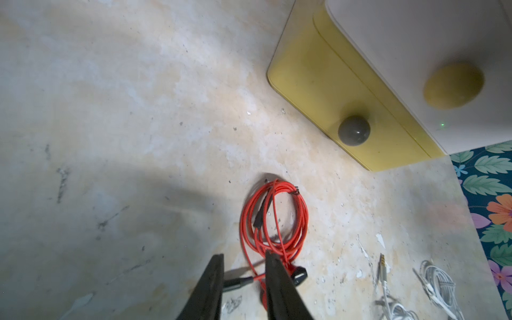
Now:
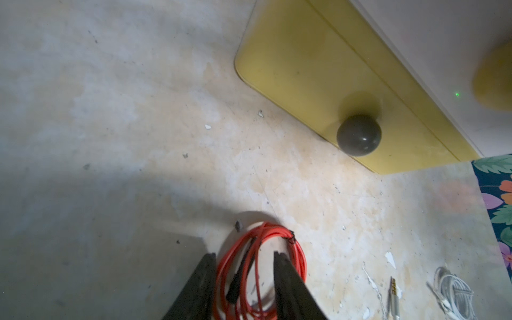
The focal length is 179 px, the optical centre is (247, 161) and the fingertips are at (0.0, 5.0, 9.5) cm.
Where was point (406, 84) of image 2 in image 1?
[385, 94]
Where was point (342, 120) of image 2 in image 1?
[342, 119]
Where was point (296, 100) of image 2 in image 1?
[309, 103]
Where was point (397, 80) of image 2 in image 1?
[379, 91]
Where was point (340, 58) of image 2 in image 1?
[341, 74]
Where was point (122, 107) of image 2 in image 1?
[199, 92]
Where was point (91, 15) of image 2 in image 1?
[184, 35]
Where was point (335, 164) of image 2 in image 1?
[336, 157]
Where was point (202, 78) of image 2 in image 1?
[245, 81]
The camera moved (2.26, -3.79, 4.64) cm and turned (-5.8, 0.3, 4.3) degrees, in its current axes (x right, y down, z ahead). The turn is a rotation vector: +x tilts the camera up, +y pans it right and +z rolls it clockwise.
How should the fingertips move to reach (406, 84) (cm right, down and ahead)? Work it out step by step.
Match in image 1: (385, 94)
Lens distortion: small, but non-square pixels can throw off triangulation
Estimated depth ≈ 10.2 cm
Right of the camera ≈ 9.1 cm
Down from the camera ≈ -4.1 cm
From the fingertips = (right, down, depth) − fingertips = (9.1, -4.1, 10.2) − (0.0, 5.0, 9.5) = (9.1, -9.1, 0.7) cm
If I closed now, would that point be between the fingertips? no
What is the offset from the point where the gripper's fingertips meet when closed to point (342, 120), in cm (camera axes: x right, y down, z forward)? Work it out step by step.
Match in image 1: (342, 119)
Lens distortion: small, but non-square pixels can throw off triangulation
Estimated depth ≈ 14.1 cm
Right of the camera ≈ 7.5 cm
Down from the camera ≈ -3.0 cm
From the fingertips = (right, down, depth) − fingertips = (7.5, -3.0, 14.1) − (0.0, 5.0, 9.5) = (7.5, -8.0, 4.6) cm
If I closed now, would that point be between the fingertips? no
